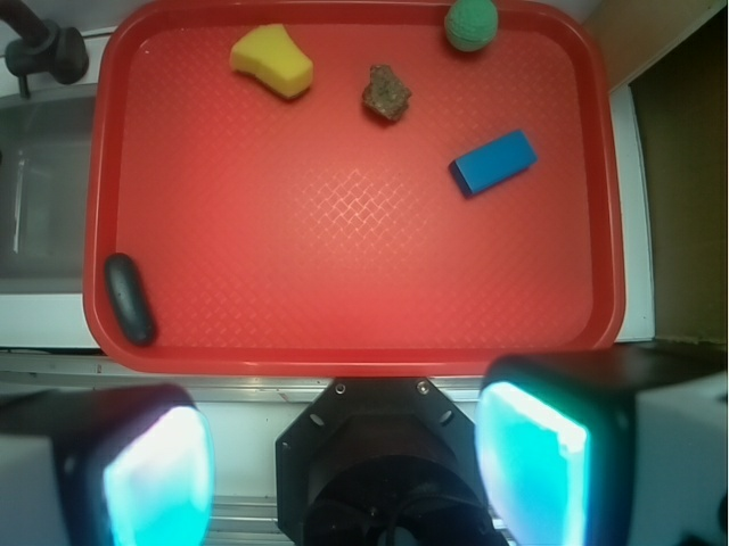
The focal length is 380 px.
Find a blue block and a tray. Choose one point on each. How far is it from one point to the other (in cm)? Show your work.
Blue block: at (492, 160), depth ≈ 28.4 cm
Tray: at (343, 261), depth ≈ 28.8 cm
Offset across the image ≈ 13.8 cm
Depth offset = 28.8 - 28.4 = 0.4 cm
Distance = √(offset across the image² + depth offset²) = √(13.8² + 0.4²) = 13.8 cm
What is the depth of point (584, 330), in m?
0.290
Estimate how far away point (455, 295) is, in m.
0.290
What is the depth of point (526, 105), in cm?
30.3
